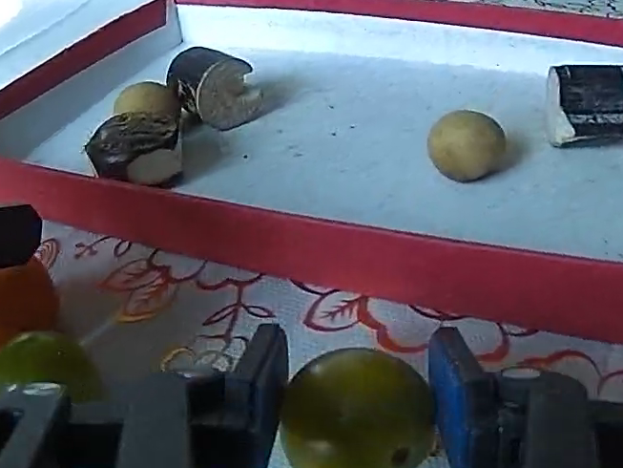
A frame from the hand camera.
Suppose scene points in front of the lens get negative z values. Which object's z is the minimum of the two, the green fruit @ 355,409 or the pale round fruit @ 466,142? Return JSON.
Answer:
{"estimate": "the pale round fruit"}
Measured horizontally, which is nearer the right border of the photo: the pale round fruit @ 466,142 or the green fruit @ 355,409? Return JSON.
Answer:
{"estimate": "the pale round fruit"}
If a depth image from this camera shows near things brighter, would the green fruit @ 355,409 appear brighter than the pale round fruit @ 466,142? Return JSON.
Answer:
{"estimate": "yes"}
If this picture were projected onto a screen, which side would the pale round fruit @ 466,142 be on for the audience in front: left or right? Return JSON.
Answer:
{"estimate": "right"}
If you crop this photo a little at a time from the top edge, which of the pale round fruit @ 466,142 or the green fruit @ 355,409 gets cut off first? Return JSON.
Answer:
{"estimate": "the pale round fruit"}
